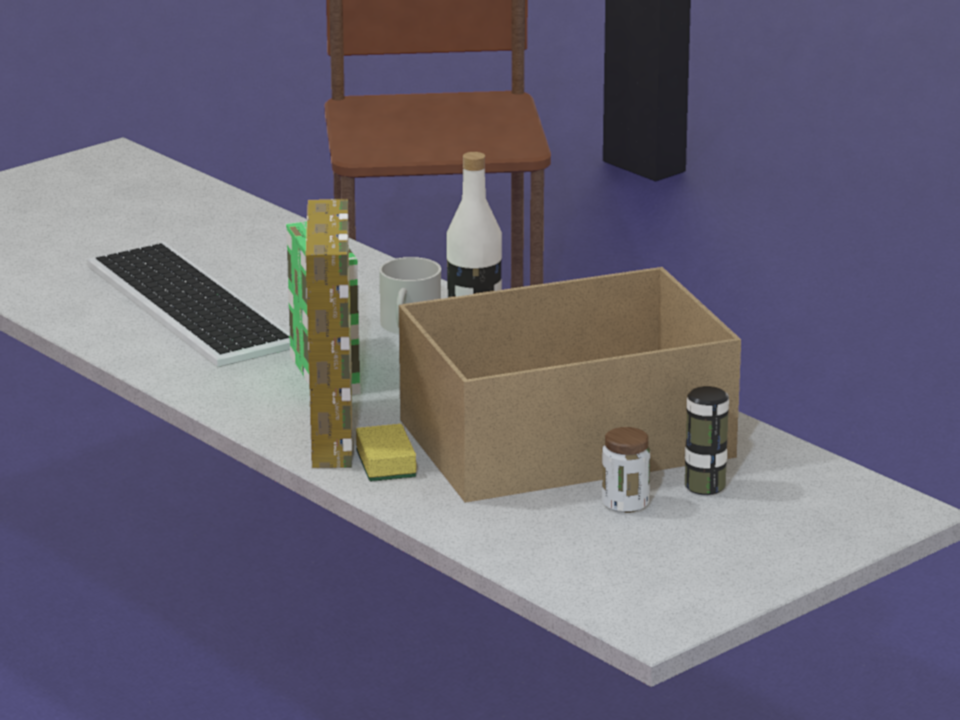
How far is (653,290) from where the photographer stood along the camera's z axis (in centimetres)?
408.2

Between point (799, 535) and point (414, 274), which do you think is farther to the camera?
point (414, 274)

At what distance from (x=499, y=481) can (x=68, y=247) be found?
1.074 meters

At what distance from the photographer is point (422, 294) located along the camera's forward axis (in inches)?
168.09

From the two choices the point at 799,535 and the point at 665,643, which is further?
the point at 799,535

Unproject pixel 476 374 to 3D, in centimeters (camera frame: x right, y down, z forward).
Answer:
(-0.5, 2.0, 403.8)

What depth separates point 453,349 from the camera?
4010mm

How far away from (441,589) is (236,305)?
42.93 inches

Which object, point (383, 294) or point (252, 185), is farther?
point (252, 185)

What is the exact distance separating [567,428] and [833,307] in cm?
269.0

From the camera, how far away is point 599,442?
3.844m

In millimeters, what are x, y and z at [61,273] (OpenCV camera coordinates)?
(-631, -130, 4502)

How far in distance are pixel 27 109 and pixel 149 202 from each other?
290.8 cm

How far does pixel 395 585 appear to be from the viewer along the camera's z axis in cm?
529.4

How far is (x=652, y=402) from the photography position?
12.623 feet

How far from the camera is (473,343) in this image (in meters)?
4.017

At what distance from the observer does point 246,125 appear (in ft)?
24.515
